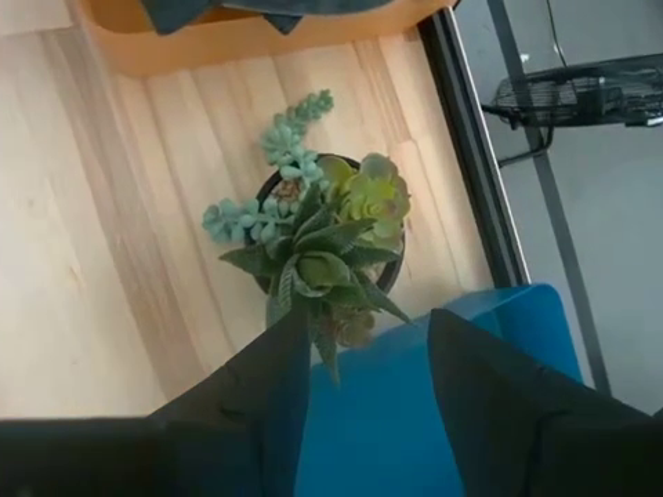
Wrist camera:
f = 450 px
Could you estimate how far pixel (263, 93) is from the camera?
approx. 12.4 inches

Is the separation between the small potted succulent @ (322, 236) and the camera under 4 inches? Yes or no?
no

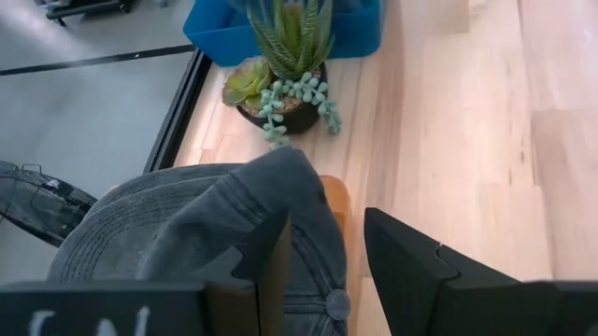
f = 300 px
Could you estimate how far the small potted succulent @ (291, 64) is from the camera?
approx. 10.7 inches

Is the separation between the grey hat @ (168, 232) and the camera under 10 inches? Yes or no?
yes

